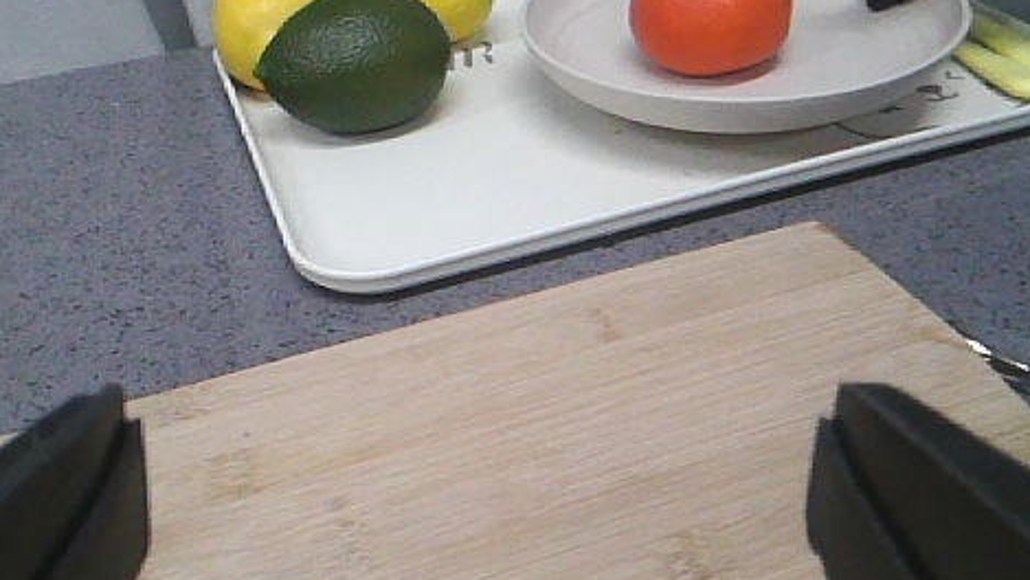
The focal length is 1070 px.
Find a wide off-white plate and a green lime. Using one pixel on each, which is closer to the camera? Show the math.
Wide off-white plate: pixel (848, 58), depth ≈ 51.6 cm
Green lime: pixel (354, 67), depth ≈ 46.1 cm
Compare the depths: 46.1 < 51.6
Closer: green lime
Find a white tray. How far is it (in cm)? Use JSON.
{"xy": [510, 172], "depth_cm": 46.2}
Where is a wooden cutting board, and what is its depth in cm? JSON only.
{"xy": [490, 541], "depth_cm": 27.5}
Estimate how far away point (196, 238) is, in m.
0.438
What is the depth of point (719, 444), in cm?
30.0
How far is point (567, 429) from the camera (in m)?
0.308
